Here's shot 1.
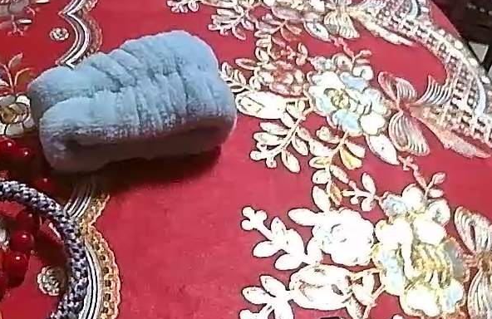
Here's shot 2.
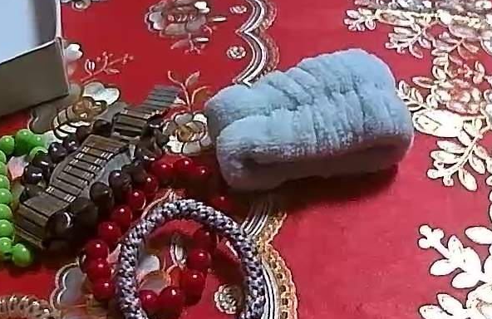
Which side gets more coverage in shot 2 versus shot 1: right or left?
left

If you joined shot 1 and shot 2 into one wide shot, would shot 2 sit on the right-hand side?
no

